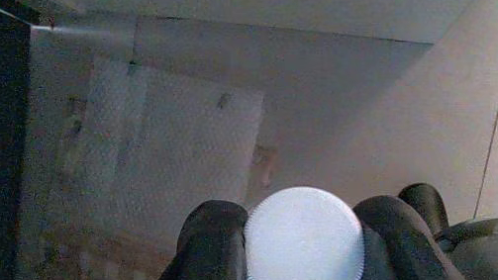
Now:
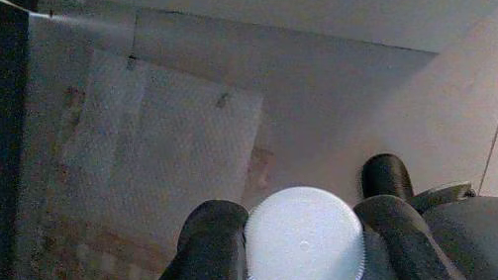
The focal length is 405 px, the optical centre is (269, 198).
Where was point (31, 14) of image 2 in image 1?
[32, 27]
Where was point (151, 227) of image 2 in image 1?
[155, 231]
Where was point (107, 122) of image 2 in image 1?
[109, 128]
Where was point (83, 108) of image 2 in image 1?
[85, 115]
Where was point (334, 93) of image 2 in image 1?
[333, 88]
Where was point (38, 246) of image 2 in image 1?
[40, 257]
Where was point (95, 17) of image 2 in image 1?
[96, 26]
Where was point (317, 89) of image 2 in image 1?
[316, 85]
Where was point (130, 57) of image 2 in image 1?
[130, 63]
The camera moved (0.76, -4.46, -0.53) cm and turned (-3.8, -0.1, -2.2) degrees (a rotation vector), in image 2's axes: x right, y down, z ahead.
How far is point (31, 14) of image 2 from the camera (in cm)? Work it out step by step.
Match in image 1: (32, 27)
Lens distortion: small
Corrected for the turn = (32, 27) rotated by (3.8, 0.1, 2.2) degrees = (33, -15)
Disparity in y = -15 - 14 = -29 px
Pixels from centre = -15 - 198 = -213 px
Depth = (focal length * move down - pixels from centre * move ahead) / disparity = (405 * (-4.46) - (-213) * (-0.53)) / (-29) = (-1806.3 - 112.89) / (-29) = -1919.19 / (-29) = 66.2 cm
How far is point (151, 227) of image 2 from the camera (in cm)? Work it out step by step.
Match in image 1: (155, 231)
Lens distortion: small
Corrected for the turn = (155, 231) rotated by (3.8, 0.1, 2.2) degrees = (155, 200)
Disparity in y = 200 - 227 = -27 px
Pixels from centre = 200 - 198 = 2 px
Depth = (focal length * move down - pixels from centre * move ahead) / disparity = (405 * (-4.46) - 2 * (-0.53)) / (-27) = (-1806.3 - (-1.06)) / (-27) = -1805.24 / (-27) = 66.9 cm
